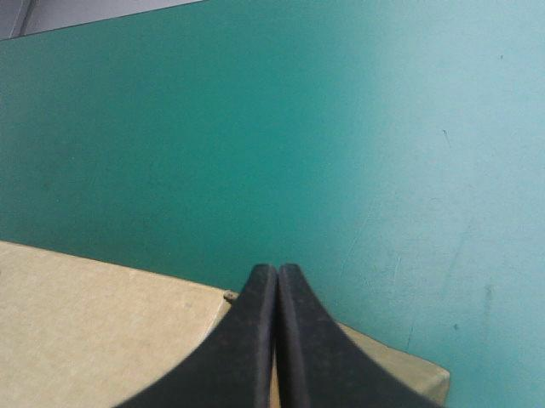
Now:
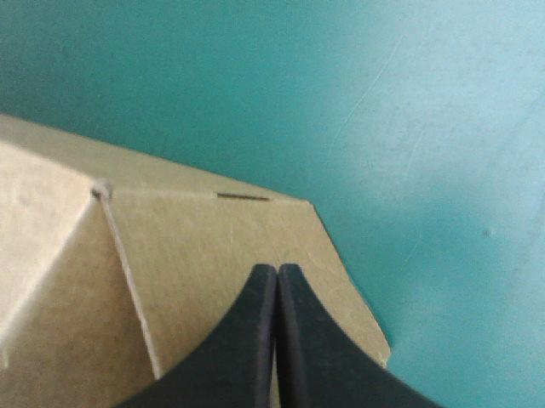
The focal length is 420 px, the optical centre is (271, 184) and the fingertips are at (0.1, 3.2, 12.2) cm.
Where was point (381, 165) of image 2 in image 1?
[375, 283]
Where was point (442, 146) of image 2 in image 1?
[413, 267]
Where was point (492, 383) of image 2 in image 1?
out of view
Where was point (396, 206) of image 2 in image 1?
[391, 314]
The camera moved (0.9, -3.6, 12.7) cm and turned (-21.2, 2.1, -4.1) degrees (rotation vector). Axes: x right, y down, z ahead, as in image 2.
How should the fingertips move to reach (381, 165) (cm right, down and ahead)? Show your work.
Match in image 1: (375, 283)
Lens distortion: small
With the camera's turn undone = (375, 283) rotated by (21.2, -2.1, 4.1) degrees = (355, 132)
Disparity in y = 132 - 165 = -33 px
Pixels from centre = 132 - 184 = -52 px
Depth = (focal length * move down - pixels from centre * move ahead) / disparity = (420 * (-3.6) - (-52) * 12.7) / (-33) = (-1512 - (-660.4)) / (-33) = -851.6 / (-33) = 25.8 cm
Right of the camera = (x - centre x) * depth / focal length = (381 - 271) * 25.8 / 420 = 6.8 cm
Down from the camera = (y - centre y) * depth / focal length = (165 - 184) * 25.8 / 420 = -1.2 cm
From the fingertips = (right, down, depth) - fingertips = (6.8, -1.2, 25.8) - (0.1, 3.2, 12.2) = (6.7, -4.4, 13.6) cm
Between the fingers? no
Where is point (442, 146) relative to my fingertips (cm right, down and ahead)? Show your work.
Match in image 1: (413, 267)
Lens distortion: small
With the camera's turn undone = (413, 267) rotated by (21.2, -2.1, 4.1) degrees = (394, 119)
Disparity in x = 394 - 442 = -48 px
Pixels from centre = 394 - 271 = 123 px
Depth = (focal length * move right - pixels from centre * move ahead) / disparity = (420 * 0.9 - 123 * 12.7) / (-48) = (378 - 1562.1) / (-48) = -1184.1 / (-48) = 24.7 cm
Right of the camera = (x - centre x) * depth / focal length = (442 - 271) * 24.7 / 420 = 10.1 cm
Down from the camera = (y - centre y) * depth / focal length = (146 - 184) * 24.7 / 420 = -2.2 cm
From the fingertips = (right, down, depth) - fingertips = (10.1, -2.2, 24.7) - (0.1, 3.2, 12.2) = (10.0, -5.4, 12.5) cm
Between the fingers? no
